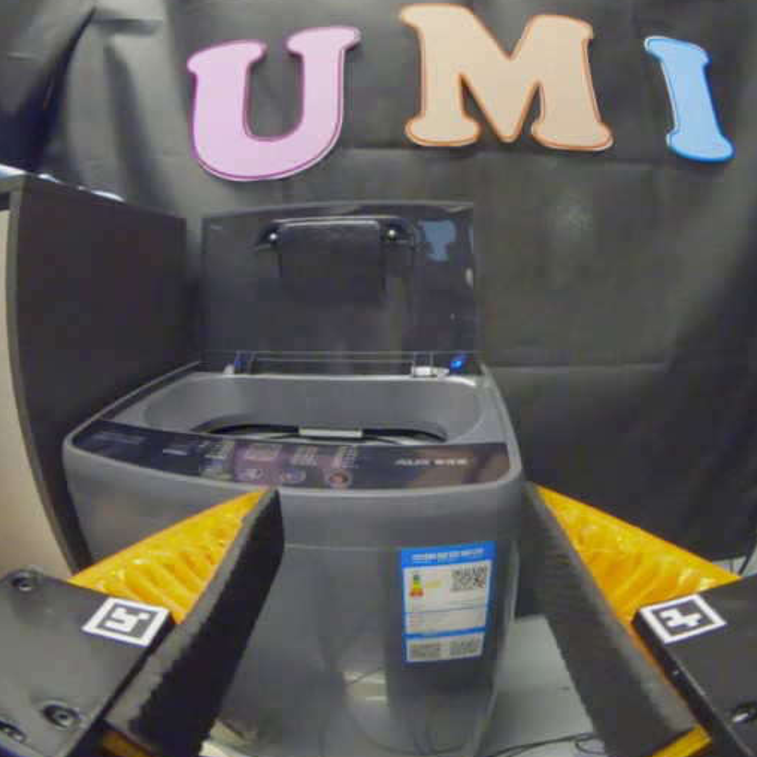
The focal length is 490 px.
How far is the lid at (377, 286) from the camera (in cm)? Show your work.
Actual span ≈ 35.4 cm
Edge pixels: (202, 286), (474, 286)
Apparent span = 474 - 202 = 272 px
Distance = focal length × actual span / apparent span = 490 × 35.4 / 272 = 63.8 cm
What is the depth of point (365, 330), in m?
0.60
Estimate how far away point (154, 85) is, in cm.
70.2
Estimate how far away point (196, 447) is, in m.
0.35
